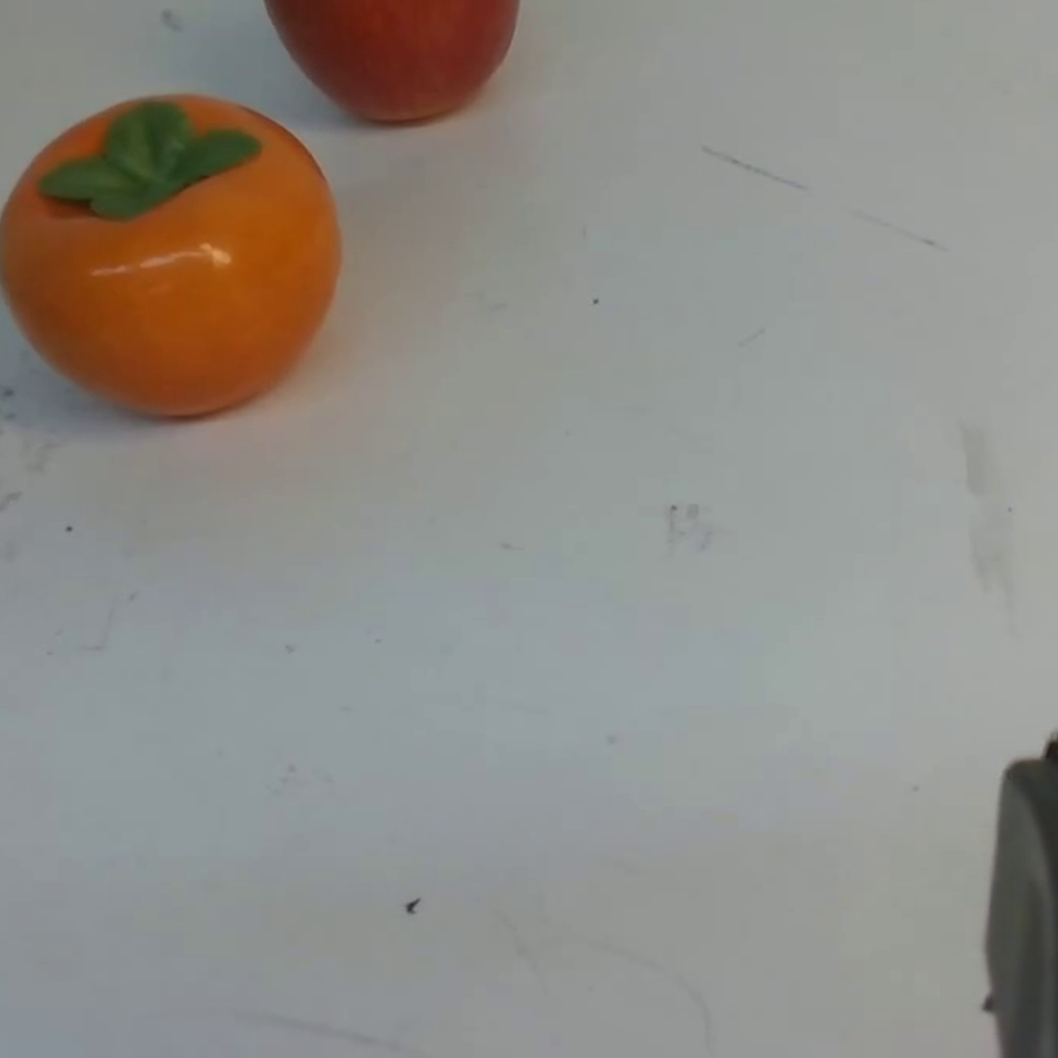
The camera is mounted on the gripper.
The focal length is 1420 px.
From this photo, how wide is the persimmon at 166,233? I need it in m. 0.080 metres
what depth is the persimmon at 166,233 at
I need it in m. 0.330 metres
